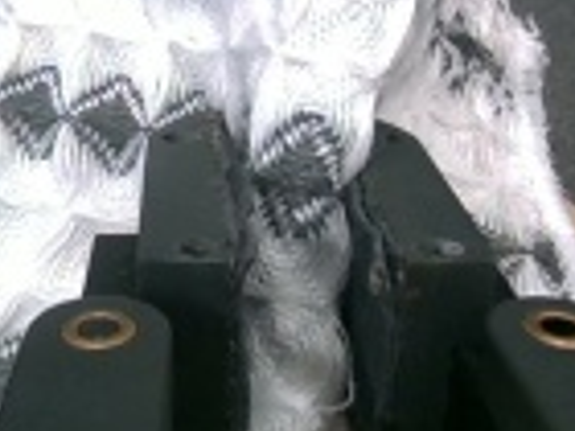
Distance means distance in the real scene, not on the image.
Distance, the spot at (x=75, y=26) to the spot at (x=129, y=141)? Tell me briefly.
Around 1.8 cm, point to point.
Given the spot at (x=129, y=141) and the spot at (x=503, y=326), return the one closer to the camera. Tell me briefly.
The spot at (x=503, y=326) is the nearer one.
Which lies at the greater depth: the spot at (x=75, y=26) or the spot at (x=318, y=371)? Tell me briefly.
The spot at (x=75, y=26) is further.
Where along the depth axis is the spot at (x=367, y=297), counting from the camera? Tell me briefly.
Its depth is about 8.6 cm.
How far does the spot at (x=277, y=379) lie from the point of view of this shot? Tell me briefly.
It's about 9.2 cm away.
